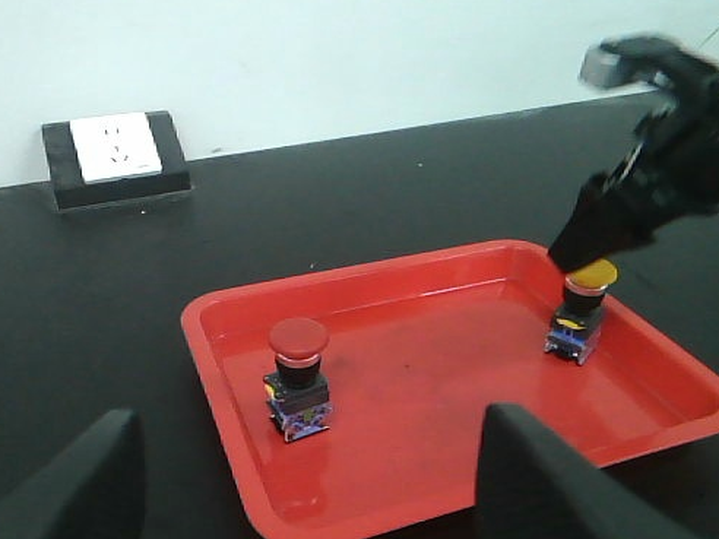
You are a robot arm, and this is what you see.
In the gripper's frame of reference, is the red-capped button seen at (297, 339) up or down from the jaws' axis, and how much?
Down by 13.2 centimeters.
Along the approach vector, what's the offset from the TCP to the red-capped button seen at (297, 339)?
About 30.4 centimeters.
